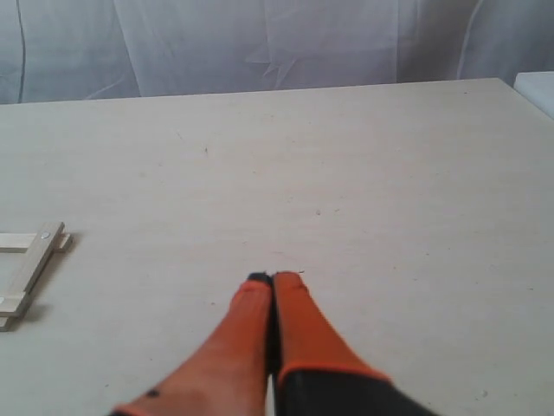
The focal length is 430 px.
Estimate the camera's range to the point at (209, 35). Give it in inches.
29.3 in.

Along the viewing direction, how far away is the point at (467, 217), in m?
0.401 m or so.

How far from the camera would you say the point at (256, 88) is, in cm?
Close to 80.3 cm.

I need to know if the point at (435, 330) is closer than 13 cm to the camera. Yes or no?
no

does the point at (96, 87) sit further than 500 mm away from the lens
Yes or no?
yes

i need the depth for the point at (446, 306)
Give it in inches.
Depth: 12.6 in.

